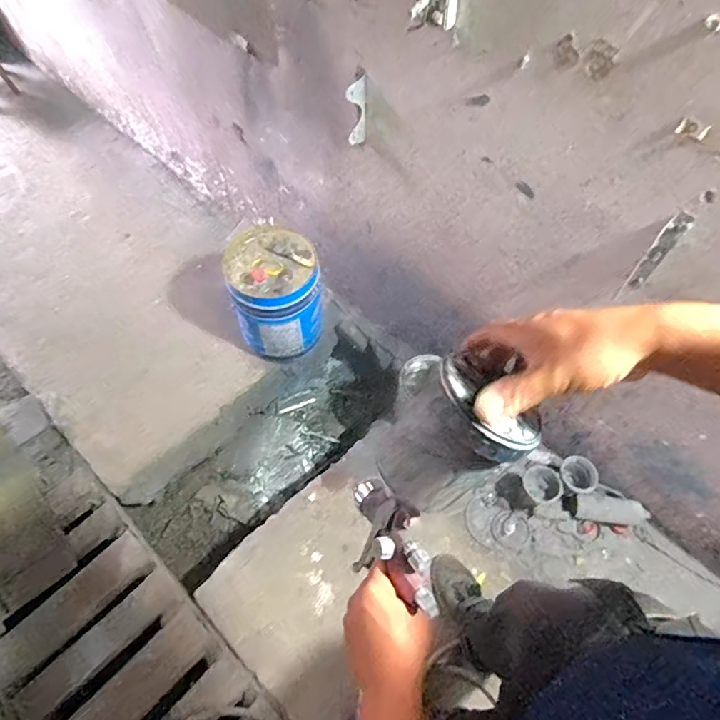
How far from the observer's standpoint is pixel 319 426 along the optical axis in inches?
70.10

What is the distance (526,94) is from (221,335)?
1228mm

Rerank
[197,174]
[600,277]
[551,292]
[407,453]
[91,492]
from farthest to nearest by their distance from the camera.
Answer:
[197,174] → [91,492] → [551,292] → [600,277] → [407,453]

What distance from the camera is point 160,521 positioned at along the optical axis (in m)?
1.543

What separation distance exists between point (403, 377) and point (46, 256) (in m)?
1.511

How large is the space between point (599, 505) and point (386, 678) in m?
1.180

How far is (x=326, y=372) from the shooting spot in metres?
1.897

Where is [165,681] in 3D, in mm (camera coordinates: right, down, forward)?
(-484, 802, 1177)

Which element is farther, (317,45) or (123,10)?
(123,10)

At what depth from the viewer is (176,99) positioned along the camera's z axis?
1.693 m

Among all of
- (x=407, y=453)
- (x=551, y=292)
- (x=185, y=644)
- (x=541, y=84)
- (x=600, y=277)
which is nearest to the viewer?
(x=407, y=453)

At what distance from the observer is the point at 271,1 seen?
3.483ft

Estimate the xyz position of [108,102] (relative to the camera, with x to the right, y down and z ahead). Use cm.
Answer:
(-119.7, -122.3, 225.4)

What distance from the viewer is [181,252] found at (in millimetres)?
2012

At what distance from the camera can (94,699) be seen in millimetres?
1157

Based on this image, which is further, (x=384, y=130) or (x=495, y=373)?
(x=384, y=130)

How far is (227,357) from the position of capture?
1725 millimetres

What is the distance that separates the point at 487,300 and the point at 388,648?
0.912 metres

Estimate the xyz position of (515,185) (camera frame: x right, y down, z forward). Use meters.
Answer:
(0.302, -0.338, 0.936)

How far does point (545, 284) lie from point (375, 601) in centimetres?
81.3

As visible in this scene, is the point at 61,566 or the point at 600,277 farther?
the point at 61,566

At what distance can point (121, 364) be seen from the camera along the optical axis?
5.494 feet

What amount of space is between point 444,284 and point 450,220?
19.7 centimetres
